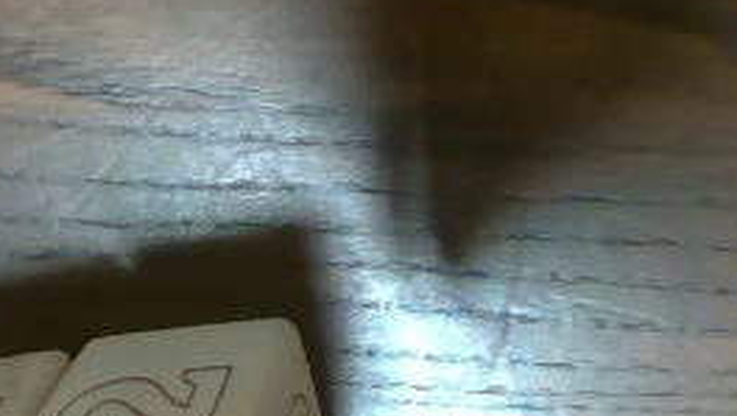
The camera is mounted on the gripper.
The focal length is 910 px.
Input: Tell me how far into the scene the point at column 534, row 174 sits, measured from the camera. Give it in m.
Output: 0.105 meters
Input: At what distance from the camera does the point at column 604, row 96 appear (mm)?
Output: 100 millimeters
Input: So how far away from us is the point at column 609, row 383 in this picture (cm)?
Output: 11.6 centimeters
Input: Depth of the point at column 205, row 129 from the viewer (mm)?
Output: 107 millimeters
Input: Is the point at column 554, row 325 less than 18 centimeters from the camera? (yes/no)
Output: yes
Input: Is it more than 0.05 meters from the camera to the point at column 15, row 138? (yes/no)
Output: yes
